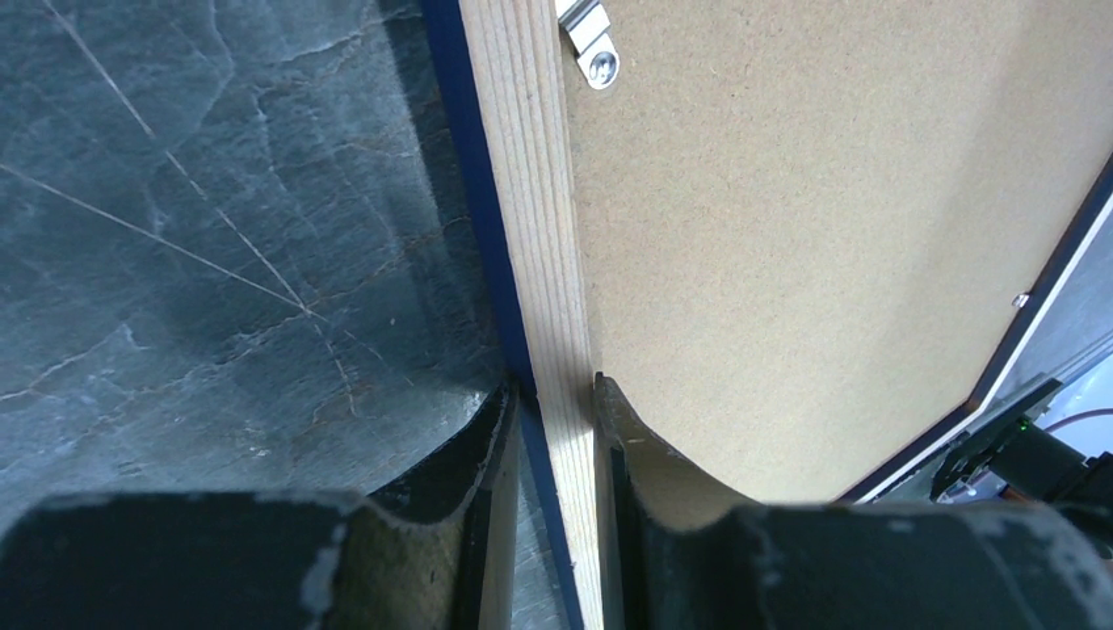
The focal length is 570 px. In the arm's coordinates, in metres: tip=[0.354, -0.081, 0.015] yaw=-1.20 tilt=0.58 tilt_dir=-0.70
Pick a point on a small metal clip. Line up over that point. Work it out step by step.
Small metal clip: at (582, 26)
Where the gripper would land: (546, 374)
Offset right in the picture ~ 0.004 m
Offset up in the picture ~ 0.085 m
Picture right, in the arm's axes = (cos(yaw), sin(yaw)) = (cos(-1.20), sin(-1.20)) = (0.362, -0.932)
Picture up, in the arm's axes = (-sin(yaw), cos(yaw)) = (0.932, 0.362)
Move = offset right * picture right + offset up * picture up = 0.004 * (0.362, -0.932) + 0.085 * (0.932, 0.362) = (0.081, 0.027) m
Target = tip + move = (0.354, -0.081) + (0.081, 0.027) = (0.435, -0.054) m
Length of the move = sqrt(0.081**2 + 0.027**2) = 0.085 m
Lined up before moving (within 0.02 m)? 0.085 >= 0.02, so no
